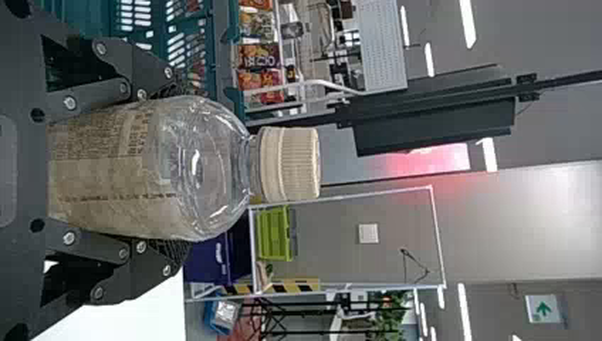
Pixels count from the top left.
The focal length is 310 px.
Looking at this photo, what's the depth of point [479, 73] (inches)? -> ~55.5 in
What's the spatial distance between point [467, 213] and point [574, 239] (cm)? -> ~58.4 cm
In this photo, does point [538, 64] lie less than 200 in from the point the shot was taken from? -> yep
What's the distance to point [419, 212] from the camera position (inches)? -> ~79.3 in
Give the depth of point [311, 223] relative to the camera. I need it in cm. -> ~217.7 cm
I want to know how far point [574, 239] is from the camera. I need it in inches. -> ~70.7 in
